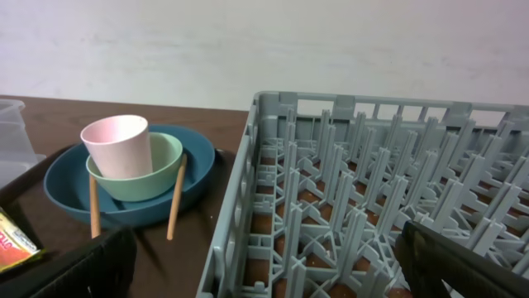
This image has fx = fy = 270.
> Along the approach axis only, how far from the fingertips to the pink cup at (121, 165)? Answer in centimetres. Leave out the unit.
20.6
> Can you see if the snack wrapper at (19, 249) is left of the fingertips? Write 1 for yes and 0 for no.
1
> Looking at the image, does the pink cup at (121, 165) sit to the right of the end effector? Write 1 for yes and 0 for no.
0
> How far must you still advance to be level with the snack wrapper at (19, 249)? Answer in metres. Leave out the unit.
0.131
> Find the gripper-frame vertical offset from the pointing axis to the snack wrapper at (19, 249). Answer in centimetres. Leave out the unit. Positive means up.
-13.7
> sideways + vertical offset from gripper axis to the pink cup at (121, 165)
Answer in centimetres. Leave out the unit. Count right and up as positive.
-16.7, -7.9
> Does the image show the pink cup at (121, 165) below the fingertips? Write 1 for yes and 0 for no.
0
